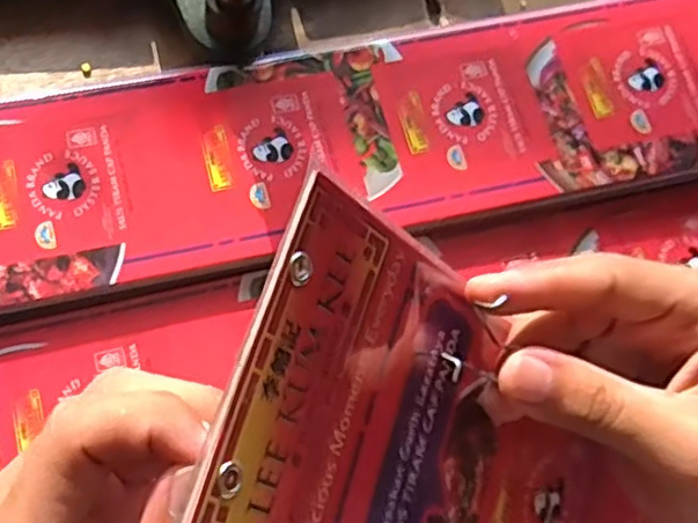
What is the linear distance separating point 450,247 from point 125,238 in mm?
176

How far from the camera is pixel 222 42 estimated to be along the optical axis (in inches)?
15.23

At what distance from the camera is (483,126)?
1.385 feet

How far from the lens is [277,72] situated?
0.400 meters

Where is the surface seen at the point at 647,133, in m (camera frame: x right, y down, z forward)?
(0.163, -0.073, 0.445)

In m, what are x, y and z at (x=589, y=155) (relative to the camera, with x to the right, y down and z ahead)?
(0.130, -0.059, 0.434)

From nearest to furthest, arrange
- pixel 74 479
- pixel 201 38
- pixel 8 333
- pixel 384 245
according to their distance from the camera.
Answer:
pixel 74 479
pixel 384 245
pixel 8 333
pixel 201 38

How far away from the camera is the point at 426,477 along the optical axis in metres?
0.244

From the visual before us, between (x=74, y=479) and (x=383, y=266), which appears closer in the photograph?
(x=74, y=479)

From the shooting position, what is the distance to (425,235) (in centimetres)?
41.1

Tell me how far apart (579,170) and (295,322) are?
280 millimetres

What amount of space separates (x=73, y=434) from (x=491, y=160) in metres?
0.300

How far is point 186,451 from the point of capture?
0.177 meters

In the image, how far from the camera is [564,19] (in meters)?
0.452

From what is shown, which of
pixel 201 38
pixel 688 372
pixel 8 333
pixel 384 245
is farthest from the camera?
pixel 201 38

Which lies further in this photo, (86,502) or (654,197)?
(654,197)

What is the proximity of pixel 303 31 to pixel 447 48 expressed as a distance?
8.5cm

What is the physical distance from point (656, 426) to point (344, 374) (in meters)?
0.097

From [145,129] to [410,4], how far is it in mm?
194

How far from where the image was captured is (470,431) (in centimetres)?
26.6

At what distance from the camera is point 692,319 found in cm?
26.0

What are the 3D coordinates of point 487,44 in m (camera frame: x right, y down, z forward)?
(0.077, -0.124, 0.435)

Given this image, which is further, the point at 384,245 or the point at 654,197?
the point at 654,197
